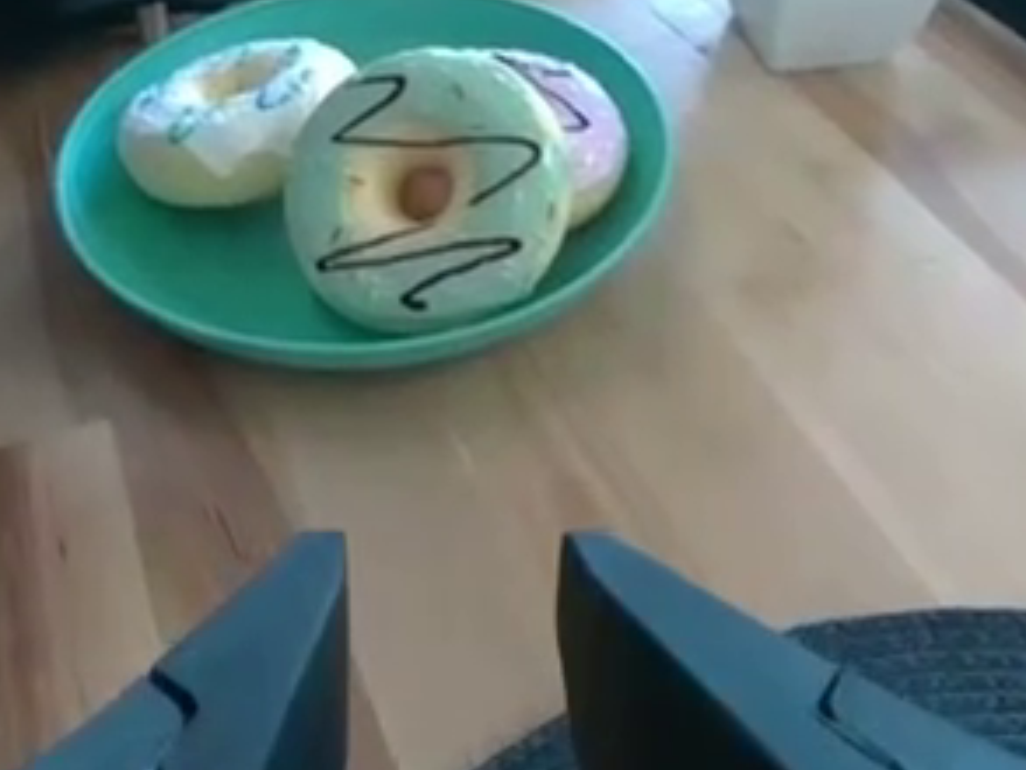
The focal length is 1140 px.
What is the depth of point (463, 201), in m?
0.313
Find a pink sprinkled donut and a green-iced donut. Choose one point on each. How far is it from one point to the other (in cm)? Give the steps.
Pink sprinkled donut: pixel (597, 180), depth ≈ 34.5 cm
Green-iced donut: pixel (425, 201), depth ≈ 32.3 cm
Offset in the image plane ≈ 5.4 cm
Depth offset = 34.5 - 32.3 = 2.2 cm
Distance = √(offset in the image plane² + depth offset²) = √(5.4² + 2.2²) = 5.8 cm
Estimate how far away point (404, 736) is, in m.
0.253
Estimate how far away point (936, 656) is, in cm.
25.4
